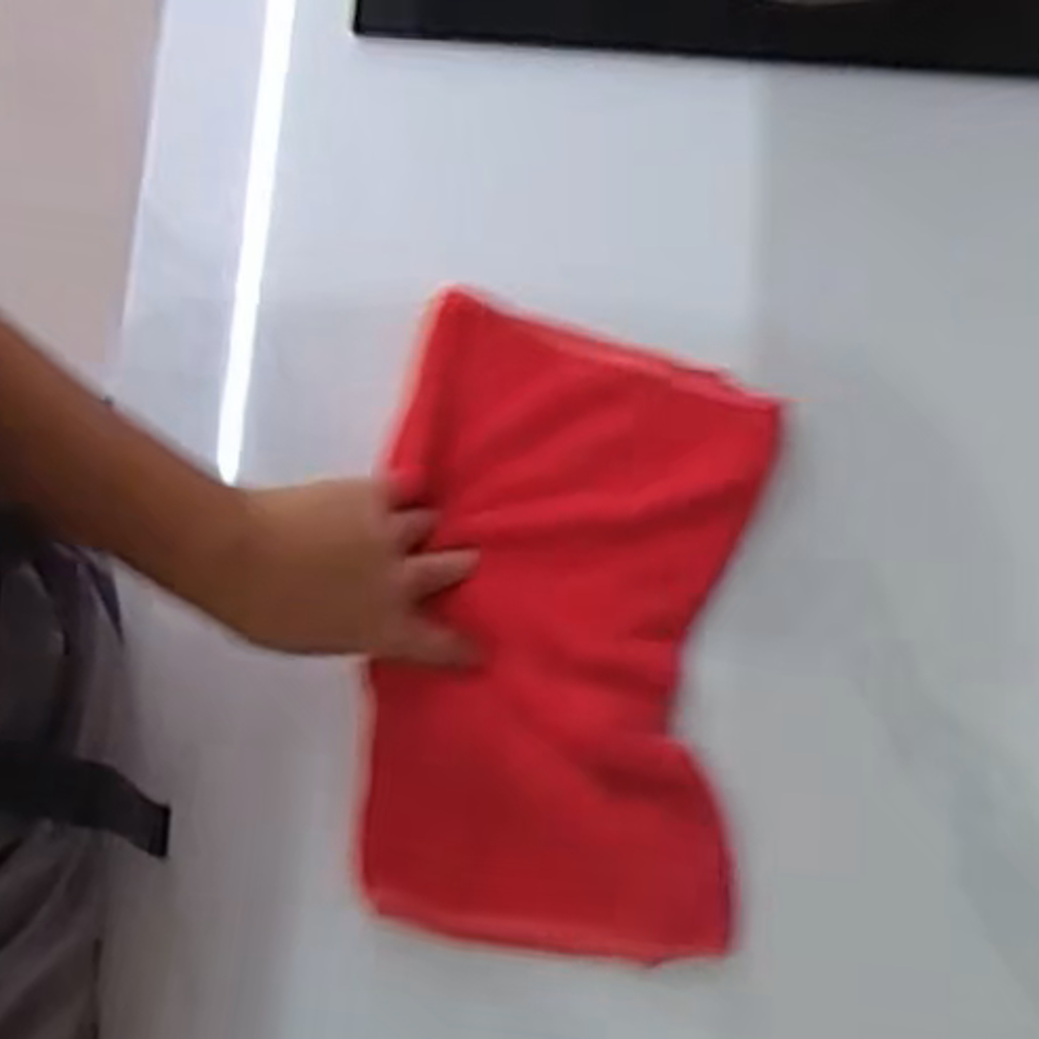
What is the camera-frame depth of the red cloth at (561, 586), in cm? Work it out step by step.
Edge pixels: (590, 333), (529, 948)
Real size across the view ≈ 29.0 cm
Size in the image = √((590 − 529)² + (948 − 333)²) = 618 px
Focal length ≈ 1440 px
Distance from the camera = focal length × real size ÷ size in the image = 1440 × 29.0 ÷ 618 = 67.6 cm
